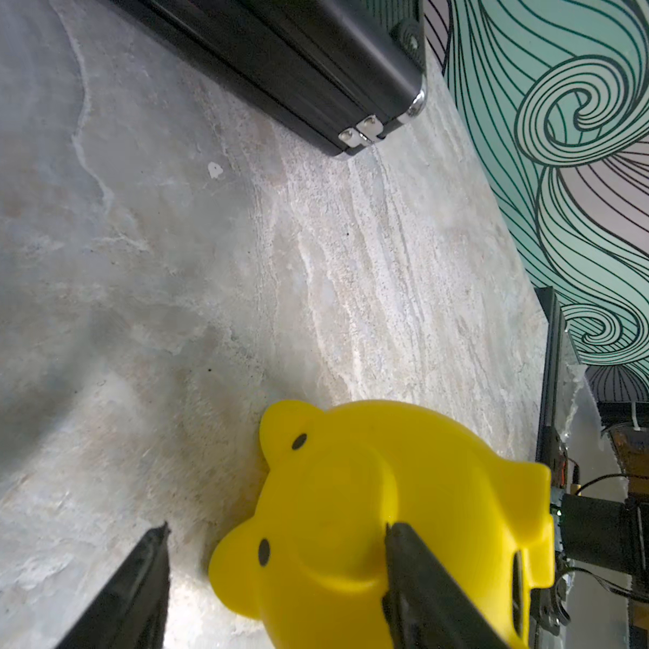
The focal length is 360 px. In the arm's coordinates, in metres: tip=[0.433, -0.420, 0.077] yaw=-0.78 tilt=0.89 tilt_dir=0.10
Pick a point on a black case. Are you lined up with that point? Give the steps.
Black case: at (325, 61)
Going straight down, the gripper lands at: (172, 490)
Offset right in the image ≈ 0.046 m
Offset up in the image ≈ 0.178 m
Image right, in the arm's axes = (cos(yaw), sin(yaw)) = (cos(-0.78), sin(-0.78)) = (0.711, -0.703)
Image up, in the arm's axes = (-sin(yaw), cos(yaw)) = (0.703, 0.711)
Move = offset right × image right + offset up × image up = 0.046 × (0.711, -0.703) + 0.178 × (0.703, 0.711) = (0.158, 0.094) m
Goal = tip + move = (0.433, -0.420) + (0.158, 0.094) = (0.591, -0.326) m
Distance to move = √(0.158² + 0.094²) = 0.184 m
Lined up (within 0.02 m)? 0.184 ≥ 0.02, so no
